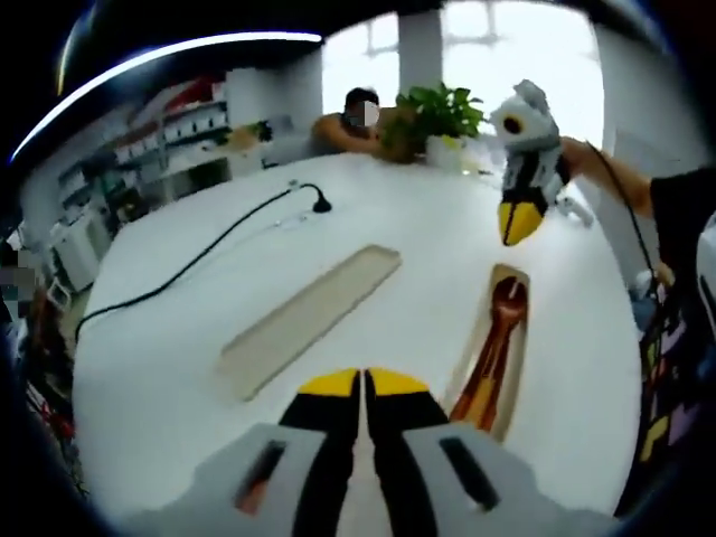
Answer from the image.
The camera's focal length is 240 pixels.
depth reading for the point at 333,148 ... 121.5 cm
the point at 267,118 behind the point at 413,195 (depth) ... 321.7 cm
the point at 304,366 distance from viewpoint ... 17.4 cm
depth reading for the point at 465,187 ... 62.5 cm
estimated 3D distance, the point at 413,195 to the point at 304,366 ... 46.0 cm
lens-to-point at 364,300 distance ... 23.9 cm
the point at 250,124 distance from lens ... 211.4 cm
